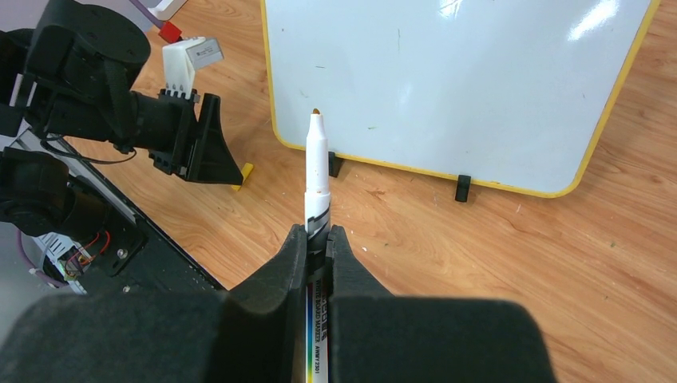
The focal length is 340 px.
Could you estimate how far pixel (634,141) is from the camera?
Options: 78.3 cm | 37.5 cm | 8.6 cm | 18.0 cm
37.5 cm
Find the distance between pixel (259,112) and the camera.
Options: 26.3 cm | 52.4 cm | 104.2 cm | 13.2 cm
52.4 cm
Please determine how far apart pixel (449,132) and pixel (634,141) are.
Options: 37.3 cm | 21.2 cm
21.2 cm
